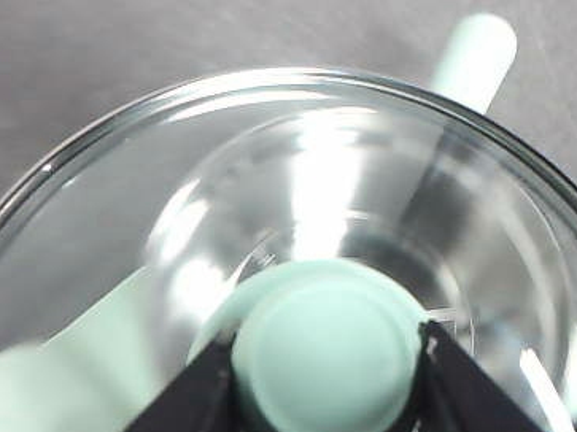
the surface at [396, 26] camera range - 477 mm
viewer distance to the surface at [178, 342] - 186 mm
the surface at [126, 38] depth (from camera) - 464 mm
camera depth of the surface at [258, 326] - 111 mm
distance the surface at [396, 26] to the surface at [18, 113] - 246 mm
the surface at [282, 343] distance to camera - 110 mm
the surface at [18, 113] distance from viewpoint - 440 mm
the surface at [154, 42] depth value - 465 mm
